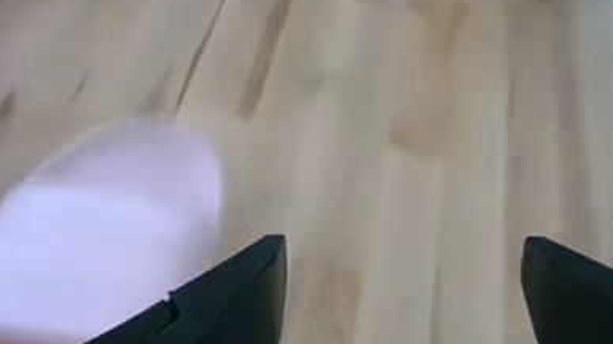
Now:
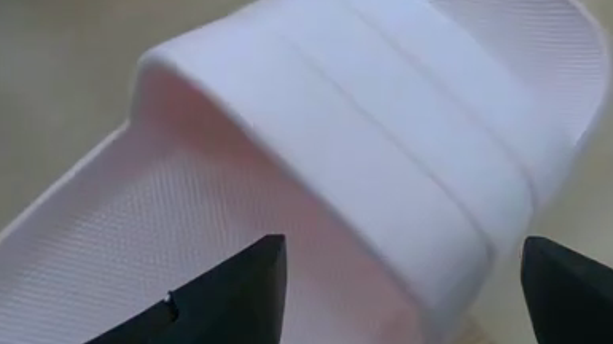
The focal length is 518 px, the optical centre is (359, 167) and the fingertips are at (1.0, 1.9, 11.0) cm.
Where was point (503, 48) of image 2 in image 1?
[152, 175]
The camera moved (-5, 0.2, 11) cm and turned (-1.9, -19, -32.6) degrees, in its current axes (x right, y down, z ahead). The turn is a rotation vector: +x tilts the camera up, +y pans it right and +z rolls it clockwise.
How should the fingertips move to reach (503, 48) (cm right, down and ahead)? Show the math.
Same point in image 1: (152, 175)
Lens distortion: small
Without the rotation = (152, 175) rotated by (1.9, 19, 32.6) degrees = (356, 99)
Parallax in x = 356 − 503 = -147 px
Pixels from centre = 356 − 359 = -3 px
Depth = (focal length × move right − pixels from centre × move ahead) / parallax = (518 × (-5) − (-3) × 11) / (-147) = (-2590 − (-33)) / (-147) = -2557 / (-147) = 17.4 cm
Right of the camera = (x − centre x) × depth / focal length = (503 − 359) × 17.4 / 518 = 4.8 cm
Down from the camera = (y − centre y) × depth / focal length = (48 − 167) × 17.4 / 518 = -4.0 cm
Offset = (right, down, depth) − fingertips = (4.8, -4.0, 17.4) − (1.0, 1.9, 11.0) = (3.8, -5.9, 6.4) cm
Would the fingertips close on that exact spot? no
